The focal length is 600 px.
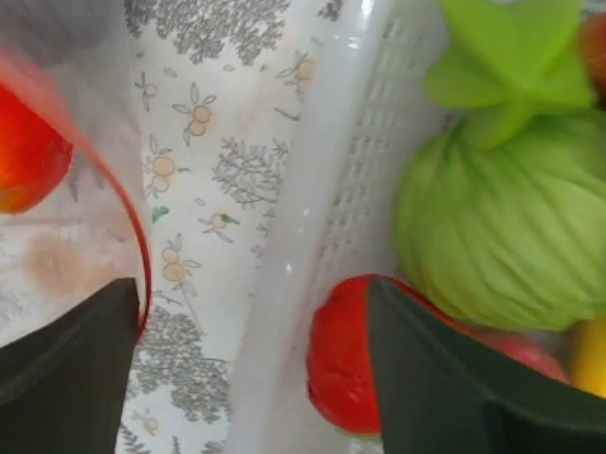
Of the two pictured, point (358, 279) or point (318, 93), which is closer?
point (318, 93)

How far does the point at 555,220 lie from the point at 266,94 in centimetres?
16.3

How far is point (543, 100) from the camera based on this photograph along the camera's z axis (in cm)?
16.7

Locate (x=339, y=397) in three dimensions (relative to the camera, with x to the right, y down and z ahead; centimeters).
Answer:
(1.3, 6.3, 22.3)

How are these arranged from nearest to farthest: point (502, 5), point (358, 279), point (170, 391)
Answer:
point (502, 5) < point (358, 279) < point (170, 391)

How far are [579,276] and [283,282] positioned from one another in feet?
0.318

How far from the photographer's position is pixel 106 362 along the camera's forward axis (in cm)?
11.6

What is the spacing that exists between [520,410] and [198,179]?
0.269m

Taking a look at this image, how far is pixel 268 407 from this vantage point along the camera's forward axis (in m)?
0.229

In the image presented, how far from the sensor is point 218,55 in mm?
305

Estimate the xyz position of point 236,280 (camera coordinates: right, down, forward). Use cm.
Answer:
(-3.8, 3.0, 33.3)

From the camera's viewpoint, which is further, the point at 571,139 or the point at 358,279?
the point at 358,279

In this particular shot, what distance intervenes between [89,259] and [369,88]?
21.8 centimetres

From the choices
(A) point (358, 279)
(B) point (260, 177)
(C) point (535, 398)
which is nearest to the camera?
(C) point (535, 398)

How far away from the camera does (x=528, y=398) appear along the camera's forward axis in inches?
3.07

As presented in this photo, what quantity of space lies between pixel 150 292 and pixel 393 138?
0.175 metres

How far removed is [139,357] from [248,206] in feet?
0.392

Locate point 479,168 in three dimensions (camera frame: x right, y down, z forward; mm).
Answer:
(60, -20, 208)

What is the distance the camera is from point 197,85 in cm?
31.0

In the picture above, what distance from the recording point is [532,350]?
250 millimetres

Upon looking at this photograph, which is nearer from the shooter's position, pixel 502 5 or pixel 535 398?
pixel 535 398

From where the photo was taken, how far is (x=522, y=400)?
3.04 inches

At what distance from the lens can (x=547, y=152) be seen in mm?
199
